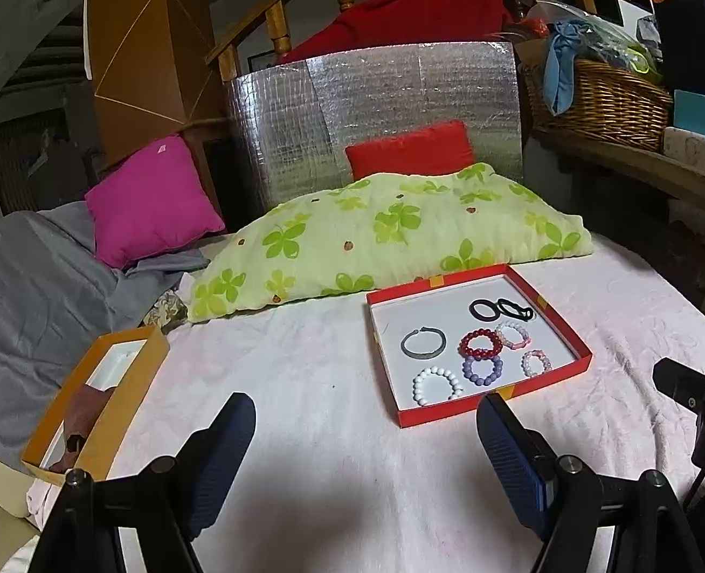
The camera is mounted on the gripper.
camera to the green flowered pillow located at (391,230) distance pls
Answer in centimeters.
63.5
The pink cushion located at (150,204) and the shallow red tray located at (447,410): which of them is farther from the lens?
pink cushion
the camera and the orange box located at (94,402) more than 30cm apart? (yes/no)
Yes
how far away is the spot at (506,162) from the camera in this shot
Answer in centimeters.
103.3
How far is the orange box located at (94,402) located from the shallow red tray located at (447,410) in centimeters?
56.8
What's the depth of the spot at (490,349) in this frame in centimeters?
41.5
